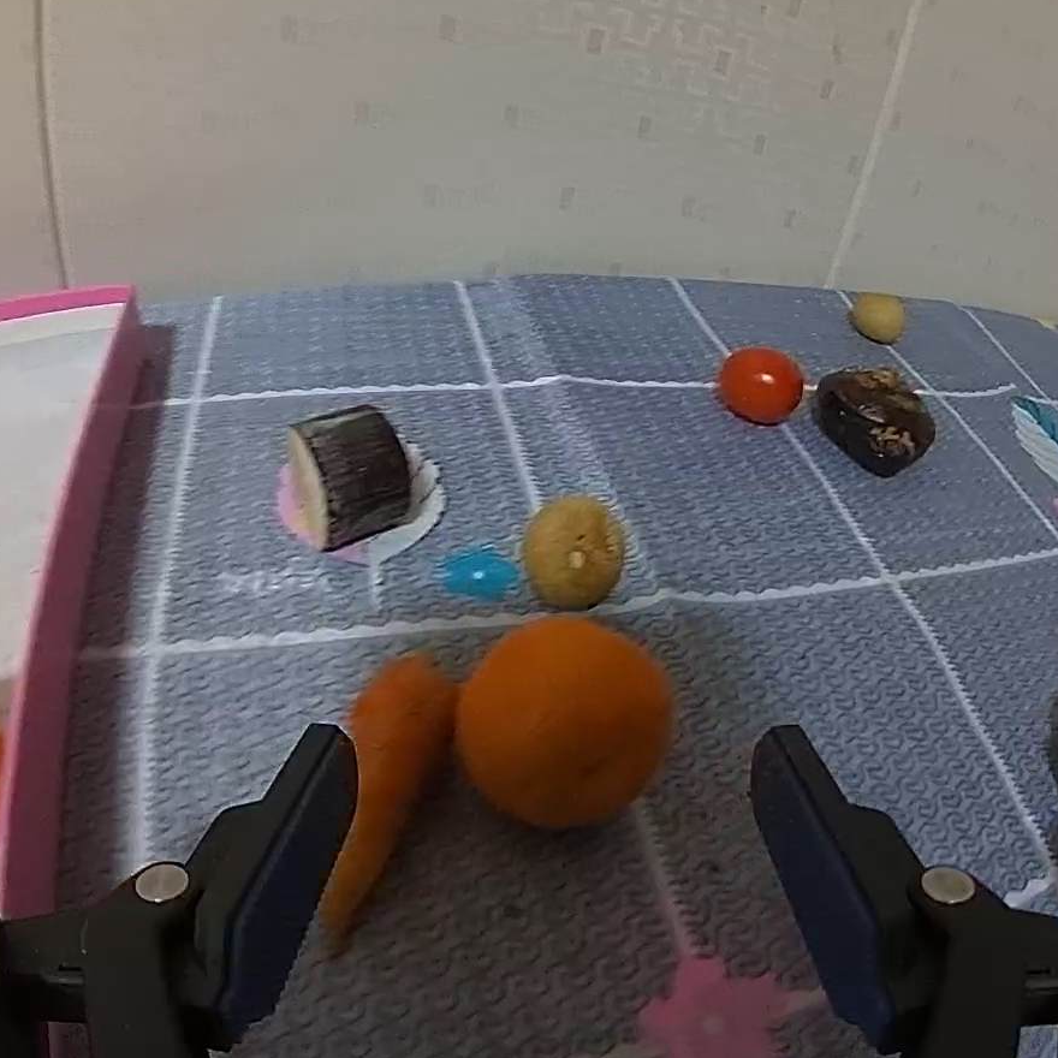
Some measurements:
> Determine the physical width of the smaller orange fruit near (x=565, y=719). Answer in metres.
0.04 m
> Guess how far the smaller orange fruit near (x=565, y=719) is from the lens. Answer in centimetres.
12 cm
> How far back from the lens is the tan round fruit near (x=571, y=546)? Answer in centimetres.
17 cm
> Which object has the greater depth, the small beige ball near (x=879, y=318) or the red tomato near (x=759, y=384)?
The small beige ball
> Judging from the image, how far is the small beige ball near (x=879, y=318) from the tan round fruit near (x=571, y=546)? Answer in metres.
0.24 m
